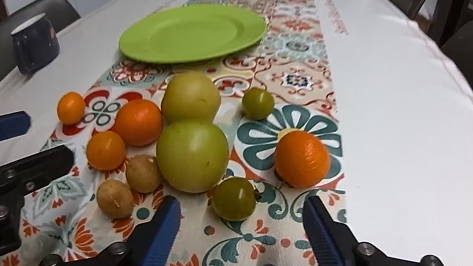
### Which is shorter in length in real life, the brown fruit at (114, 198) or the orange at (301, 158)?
brown fruit

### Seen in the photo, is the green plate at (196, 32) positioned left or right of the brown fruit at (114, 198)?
right

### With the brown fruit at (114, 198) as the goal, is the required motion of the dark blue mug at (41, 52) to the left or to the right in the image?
right

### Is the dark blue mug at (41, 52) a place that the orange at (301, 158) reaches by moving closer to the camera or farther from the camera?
farther

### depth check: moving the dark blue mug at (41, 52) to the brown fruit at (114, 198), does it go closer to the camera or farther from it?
closer

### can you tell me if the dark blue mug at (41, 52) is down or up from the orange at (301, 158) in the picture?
up

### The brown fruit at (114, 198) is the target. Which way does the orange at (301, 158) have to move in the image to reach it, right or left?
left

